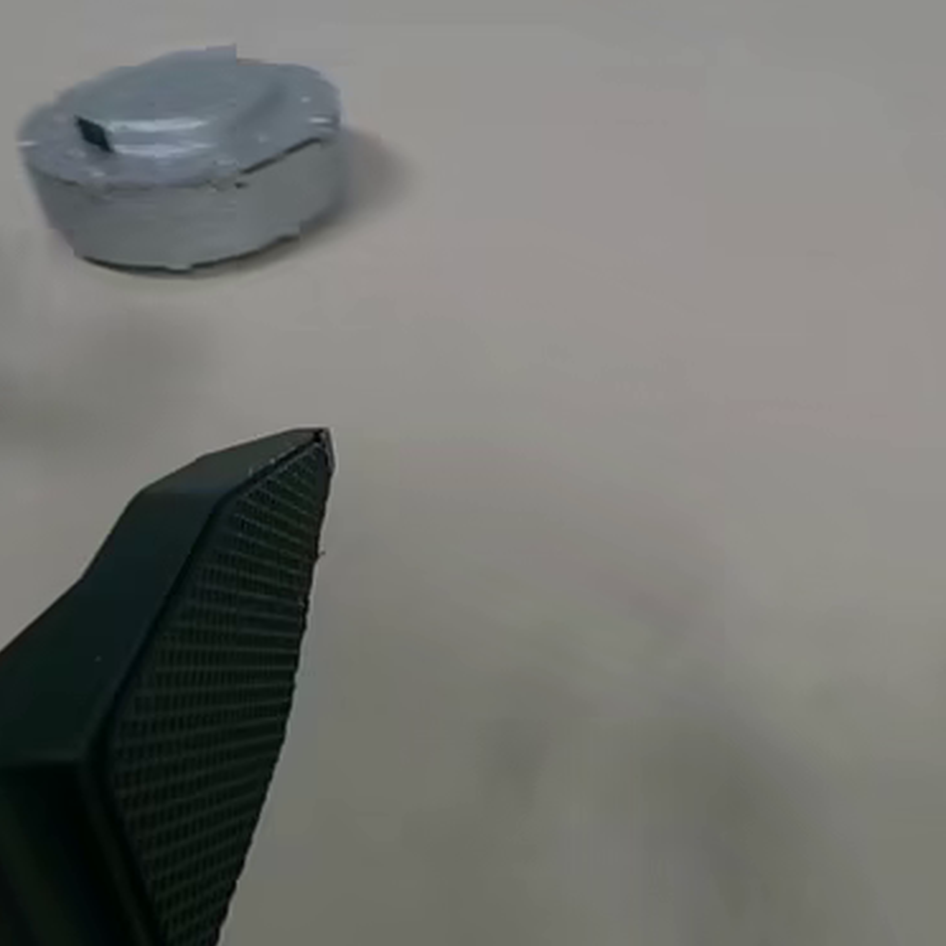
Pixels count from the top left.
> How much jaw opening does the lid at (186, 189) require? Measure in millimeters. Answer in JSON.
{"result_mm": 83}
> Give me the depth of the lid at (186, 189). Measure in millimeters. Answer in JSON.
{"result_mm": 255}
